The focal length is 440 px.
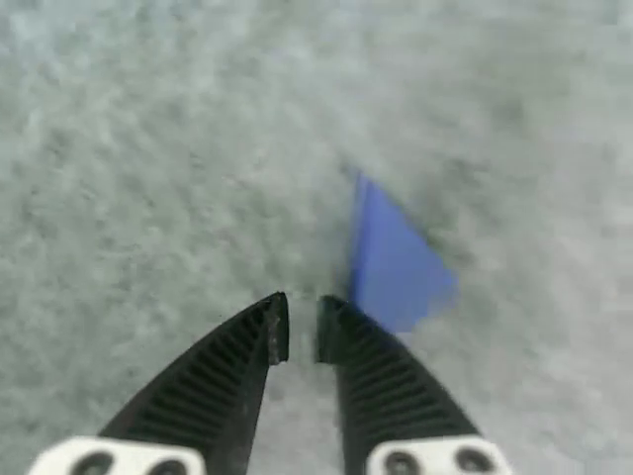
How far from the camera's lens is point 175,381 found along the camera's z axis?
0.091m

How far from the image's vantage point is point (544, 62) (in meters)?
0.147

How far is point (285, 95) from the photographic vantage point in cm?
12.6

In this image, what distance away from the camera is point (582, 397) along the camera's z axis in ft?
0.583

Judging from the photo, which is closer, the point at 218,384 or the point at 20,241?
the point at 218,384

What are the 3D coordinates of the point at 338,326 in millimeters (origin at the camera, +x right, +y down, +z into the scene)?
(3, 23, 119)

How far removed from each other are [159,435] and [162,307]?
0.223 feet

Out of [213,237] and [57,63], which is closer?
[57,63]

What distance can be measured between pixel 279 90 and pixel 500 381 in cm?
14.1

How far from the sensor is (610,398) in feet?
0.587

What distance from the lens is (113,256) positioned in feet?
0.426

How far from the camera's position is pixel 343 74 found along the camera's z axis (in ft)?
0.421

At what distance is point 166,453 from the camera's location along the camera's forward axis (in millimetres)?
74

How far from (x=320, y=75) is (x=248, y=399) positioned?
8.7 centimetres

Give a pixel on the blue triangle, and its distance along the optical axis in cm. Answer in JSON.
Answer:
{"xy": [393, 262], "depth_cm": 16.0}

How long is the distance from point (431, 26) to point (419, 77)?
0.014 m

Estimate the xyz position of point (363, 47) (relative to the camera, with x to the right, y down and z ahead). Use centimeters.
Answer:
(1.0, -5.4, 12.7)

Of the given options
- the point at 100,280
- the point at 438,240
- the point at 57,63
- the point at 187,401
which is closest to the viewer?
the point at 187,401
